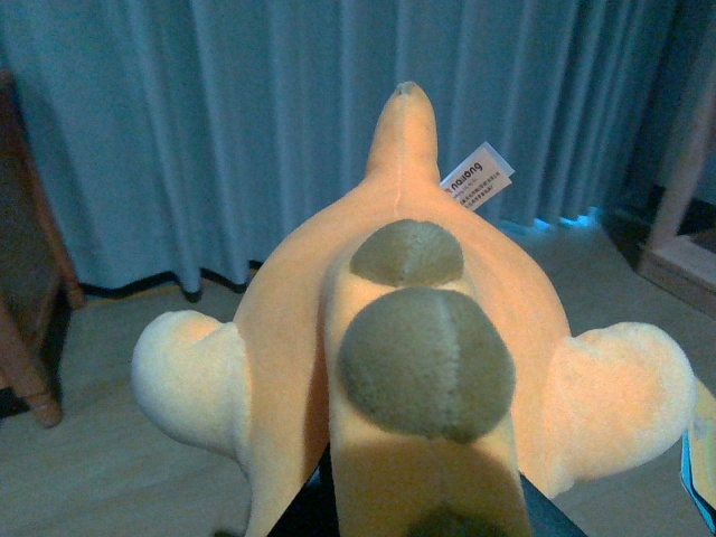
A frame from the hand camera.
The 3D distance between pixel (209, 434) and pixel (262, 132) comes to 877 mm.
Pixel (105, 21) appears at a camera distance of 759 mm.
The camera's distance to pixel (434, 328) comes out to 65 mm.
The camera sees pixel (262, 132) at a depth of 930 mm.
The estimated depth of pixel (209, 434) from the camera is 138 mm.
Measured from the camera, pixel (44, 68) is 754 mm away.
Pixel (298, 143) appears at a camera distance of 950 mm.
